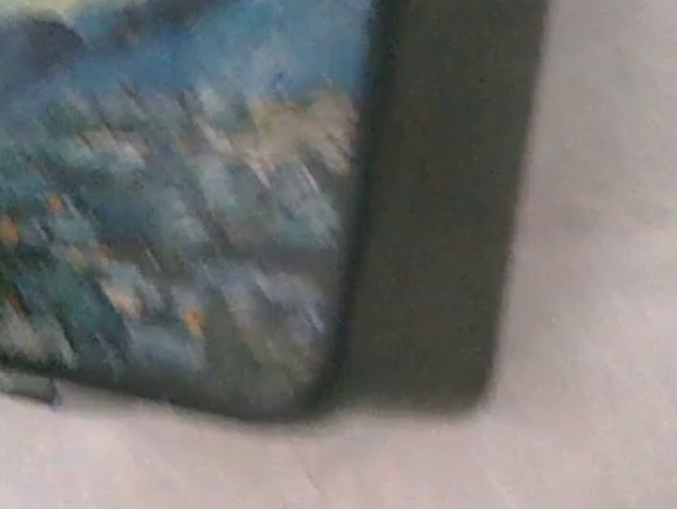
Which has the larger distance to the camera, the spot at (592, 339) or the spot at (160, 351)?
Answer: the spot at (592, 339)
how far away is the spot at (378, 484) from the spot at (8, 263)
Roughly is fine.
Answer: 10cm
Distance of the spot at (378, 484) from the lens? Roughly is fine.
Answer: 22cm
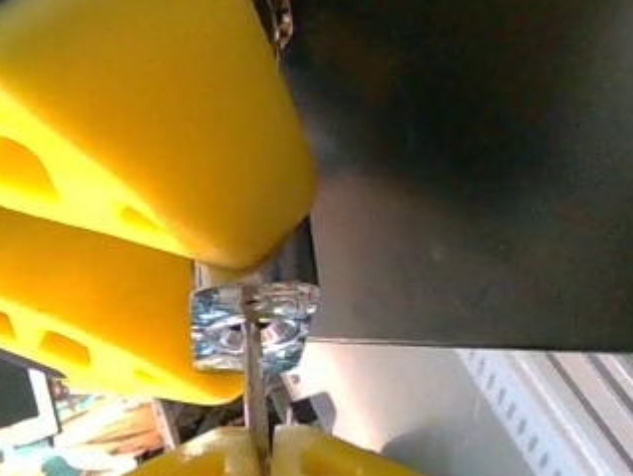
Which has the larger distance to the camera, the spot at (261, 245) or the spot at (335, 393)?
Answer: the spot at (335, 393)
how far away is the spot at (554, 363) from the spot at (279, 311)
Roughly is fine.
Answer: 37cm
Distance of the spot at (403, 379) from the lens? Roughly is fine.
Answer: 64cm
